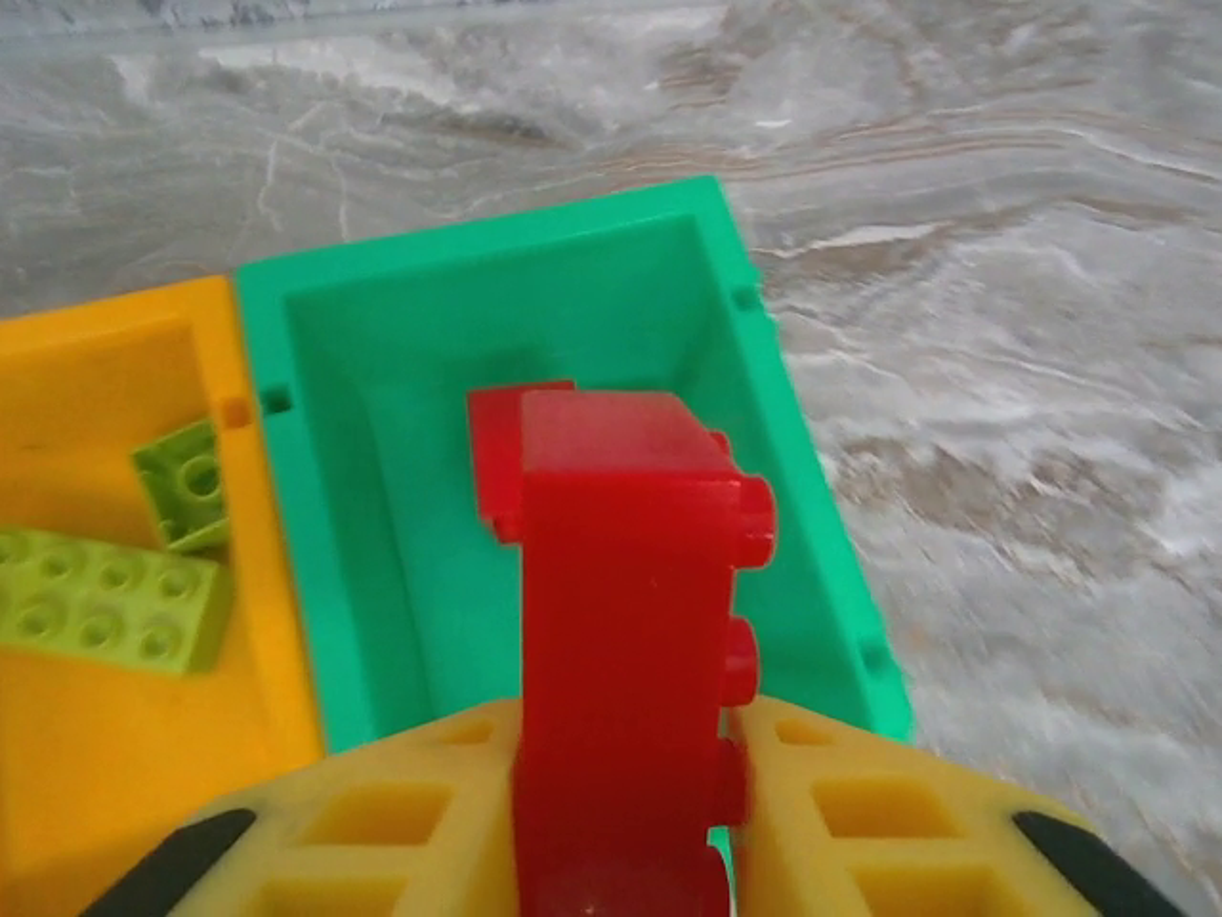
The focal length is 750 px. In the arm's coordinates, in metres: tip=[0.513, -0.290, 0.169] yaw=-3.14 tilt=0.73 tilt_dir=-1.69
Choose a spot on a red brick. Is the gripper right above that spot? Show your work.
Red brick: at (631, 631)
Spot straight below the gripper: (630, 741)
Gap right in the image ≈ -0.003 m
Gap up in the image ≈ 0.012 m
Image right, in the arm's axes = (cos(yaw), sin(yaw)) = (cos(-3.14), sin(-3.14)) = (-1.000, -0.002)
Image up, in the arm's axes = (-sin(yaw), cos(yaw)) = (0.002, -1.000)
Move = gap right · image right + gap up · image up = -0.003 · (-1.000, -0.002) + 0.012 · (0.002, -1.000) = (0.003, -0.012) m
Goal = tip + move = (0.513, -0.290) + (0.003, -0.012) = (0.516, -0.302) m
Distance to move = √(0.003² + (-0.012)²) = 0.012 m
Lined up (within 0.02 m)? 0.012 < 0.02, so yes
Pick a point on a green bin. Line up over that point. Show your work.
Green bin: at (382, 306)
Spot straight below the gripper: (630, 741)
Gap right in the image ≈ -0.054 m
Gap up in the image ≈ 0.096 m
Image right, in the arm's axes = (cos(yaw), sin(yaw)) = (cos(-3.14), sin(-3.14)) = (-1.000, -0.002)
Image up, in the arm's axes = (-sin(yaw), cos(yaw)) = (0.002, -1.000)
Move = gap right · image right + gap up · image up = -0.054 · (-1.000, -0.002) + 0.096 · (0.002, -1.000) = (0.054, -0.096) m
Goal = tip + move = (0.513, -0.290) + (0.054, -0.096) = (0.567, -0.386) m
Distance to move = √(0.054² + (-0.096)²) = 0.110 m
Lined up before the move (within 0.02 m)? 0.110 ≥ 0.02, so no
